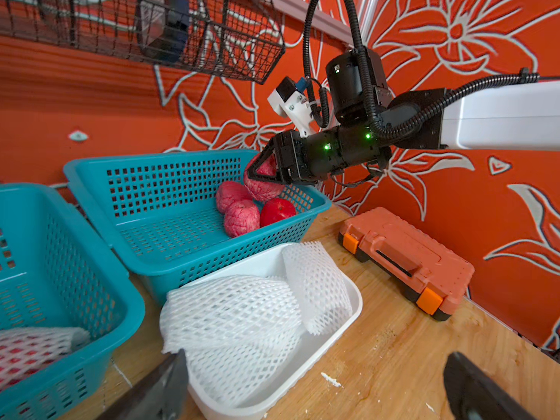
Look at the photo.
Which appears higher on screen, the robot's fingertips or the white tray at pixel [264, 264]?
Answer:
The white tray at pixel [264, 264].
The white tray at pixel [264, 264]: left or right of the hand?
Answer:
Left.
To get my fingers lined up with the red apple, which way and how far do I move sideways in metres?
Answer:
Left 0.075 meters.
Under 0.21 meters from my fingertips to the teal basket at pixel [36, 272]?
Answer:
No.
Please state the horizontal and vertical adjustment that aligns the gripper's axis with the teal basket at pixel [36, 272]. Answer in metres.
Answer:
Left 0.359 meters and down 0.115 meters.
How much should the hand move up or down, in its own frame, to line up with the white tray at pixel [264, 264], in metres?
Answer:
Down 0.148 meters.
